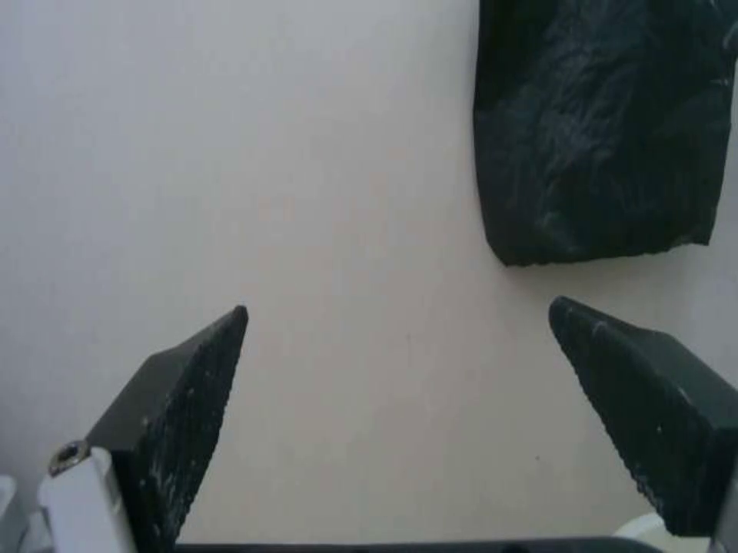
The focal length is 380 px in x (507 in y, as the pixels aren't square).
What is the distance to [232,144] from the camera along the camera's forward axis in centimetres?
55.2

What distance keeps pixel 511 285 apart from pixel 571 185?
13.2 cm

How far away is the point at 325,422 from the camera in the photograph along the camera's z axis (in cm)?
62.8

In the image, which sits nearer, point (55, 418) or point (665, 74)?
point (665, 74)

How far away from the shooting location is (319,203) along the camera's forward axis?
55.2 cm

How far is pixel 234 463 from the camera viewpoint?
669 millimetres

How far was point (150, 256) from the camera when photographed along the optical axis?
604 millimetres

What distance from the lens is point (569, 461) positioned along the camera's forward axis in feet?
1.914

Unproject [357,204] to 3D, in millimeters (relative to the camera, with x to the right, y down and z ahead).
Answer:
(-14, -82, 544)

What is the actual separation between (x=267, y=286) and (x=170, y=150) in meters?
0.214

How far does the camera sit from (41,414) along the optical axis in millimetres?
692

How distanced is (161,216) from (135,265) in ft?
0.270

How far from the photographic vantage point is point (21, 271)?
0.640 metres

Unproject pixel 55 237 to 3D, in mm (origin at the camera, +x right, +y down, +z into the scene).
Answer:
(-524, -54, 619)

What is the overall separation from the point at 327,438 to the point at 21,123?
2.064 feet

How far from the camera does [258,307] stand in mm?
598

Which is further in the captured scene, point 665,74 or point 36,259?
point 36,259

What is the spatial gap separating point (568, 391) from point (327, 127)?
46.7 centimetres

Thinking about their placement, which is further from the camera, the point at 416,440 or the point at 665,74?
the point at 416,440

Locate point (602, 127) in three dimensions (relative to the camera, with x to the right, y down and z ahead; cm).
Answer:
(28.5, -14.0, 44.9)

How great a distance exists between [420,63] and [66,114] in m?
0.552
